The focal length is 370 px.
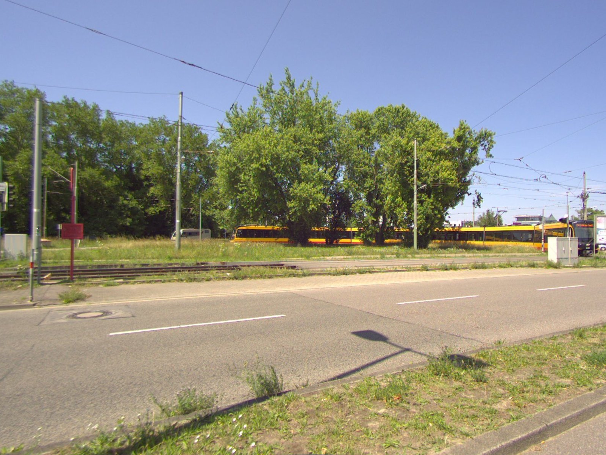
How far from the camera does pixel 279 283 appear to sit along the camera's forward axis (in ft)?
38.6

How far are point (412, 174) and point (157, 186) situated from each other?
4847 centimetres

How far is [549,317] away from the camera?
691cm

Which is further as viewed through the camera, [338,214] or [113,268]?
[338,214]

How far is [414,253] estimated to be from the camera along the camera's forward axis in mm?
27766

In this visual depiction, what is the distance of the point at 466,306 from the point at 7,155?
67831 mm

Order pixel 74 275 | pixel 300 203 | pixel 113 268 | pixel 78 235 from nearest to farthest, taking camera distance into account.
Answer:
pixel 78 235 < pixel 74 275 < pixel 113 268 < pixel 300 203

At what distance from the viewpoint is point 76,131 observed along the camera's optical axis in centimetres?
6397

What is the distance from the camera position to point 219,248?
24.5 meters

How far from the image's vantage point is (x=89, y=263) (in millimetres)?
16894

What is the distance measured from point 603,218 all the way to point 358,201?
24549 mm

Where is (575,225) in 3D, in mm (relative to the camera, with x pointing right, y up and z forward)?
(28460, 173, 37968)

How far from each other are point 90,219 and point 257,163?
40730 millimetres

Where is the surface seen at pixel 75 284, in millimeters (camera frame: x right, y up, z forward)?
(-5829, -1401, 9763)

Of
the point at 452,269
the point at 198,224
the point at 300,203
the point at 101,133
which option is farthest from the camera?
the point at 198,224

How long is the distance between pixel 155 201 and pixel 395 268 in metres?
64.7

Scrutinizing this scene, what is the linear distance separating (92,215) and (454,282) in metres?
67.6

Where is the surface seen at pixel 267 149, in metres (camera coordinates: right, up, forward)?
(-3.81, 8.09, 40.41)

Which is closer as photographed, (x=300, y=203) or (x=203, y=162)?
(x=300, y=203)

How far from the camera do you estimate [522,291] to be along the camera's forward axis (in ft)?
34.7

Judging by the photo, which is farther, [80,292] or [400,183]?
[400,183]

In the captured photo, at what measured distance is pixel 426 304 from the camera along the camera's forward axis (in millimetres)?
8346

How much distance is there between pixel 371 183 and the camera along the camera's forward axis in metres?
45.2
